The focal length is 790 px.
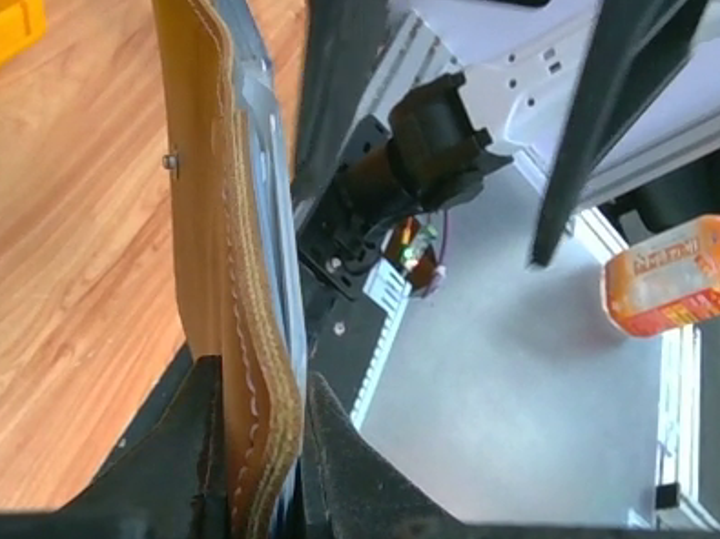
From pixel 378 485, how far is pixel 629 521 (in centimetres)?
79.7

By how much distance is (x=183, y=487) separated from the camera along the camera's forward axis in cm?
8.7

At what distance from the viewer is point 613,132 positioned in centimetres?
15.8

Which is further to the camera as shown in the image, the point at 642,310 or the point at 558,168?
the point at 642,310

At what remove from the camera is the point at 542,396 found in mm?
785

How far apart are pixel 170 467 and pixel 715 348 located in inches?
154.78

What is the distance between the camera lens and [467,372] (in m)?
0.71

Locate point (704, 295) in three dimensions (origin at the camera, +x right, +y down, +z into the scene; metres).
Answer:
(0.361, 0.029, 0.874)

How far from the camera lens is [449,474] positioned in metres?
0.64

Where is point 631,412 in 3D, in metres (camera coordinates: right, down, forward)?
(0.295, 0.158, 0.899)

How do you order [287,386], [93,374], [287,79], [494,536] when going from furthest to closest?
[287,79], [93,374], [287,386], [494,536]

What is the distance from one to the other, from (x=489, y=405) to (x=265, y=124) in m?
0.63

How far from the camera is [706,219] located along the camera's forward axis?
88.5 cm

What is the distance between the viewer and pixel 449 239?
0.77 metres

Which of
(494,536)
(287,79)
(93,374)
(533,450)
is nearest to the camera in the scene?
(494,536)

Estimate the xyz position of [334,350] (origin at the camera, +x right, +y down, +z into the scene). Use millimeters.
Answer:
(-21, 62, 598)

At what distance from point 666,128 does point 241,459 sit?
2.918 ft

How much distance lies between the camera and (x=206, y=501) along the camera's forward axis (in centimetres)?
8.4

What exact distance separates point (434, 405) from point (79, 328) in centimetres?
31.9

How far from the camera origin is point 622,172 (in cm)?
94.4

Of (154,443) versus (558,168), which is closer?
(154,443)

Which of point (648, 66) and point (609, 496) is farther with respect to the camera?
point (609, 496)

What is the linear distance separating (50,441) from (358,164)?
1.138ft
